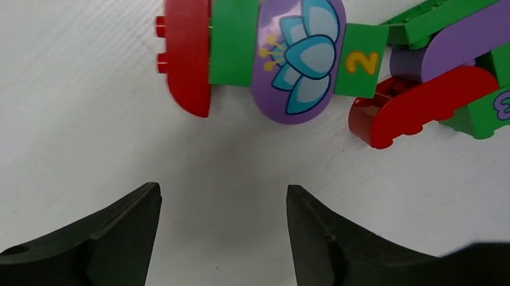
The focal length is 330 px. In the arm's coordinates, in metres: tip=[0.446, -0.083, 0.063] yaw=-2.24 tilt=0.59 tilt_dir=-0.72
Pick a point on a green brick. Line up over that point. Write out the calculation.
Green brick: at (364, 41)
Going straight down, the gripper lands at: (223, 159)
Error right in the image ≈ 0.064 m
Error up in the image ≈ 0.064 m
Image right, in the arm's axes = (cos(yaw), sin(yaw)) = (cos(-2.24), sin(-2.24)) = (-0.620, -0.784)
Image up, in the arm's axes = (-sin(yaw), cos(yaw)) = (0.784, -0.620)
Move = error right × image right + error up × image up = 0.064 × (-0.620, -0.784) + 0.064 × (0.784, -0.620) = (0.010, -0.090) m
Goal = tip + move = (0.446, -0.083) + (0.010, -0.090) = (0.456, -0.173) m
Distance to move = √(0.010² + (-0.090)²) = 0.091 m
Already lined up (within 0.02 m)? 0.091 ≥ 0.02, so no
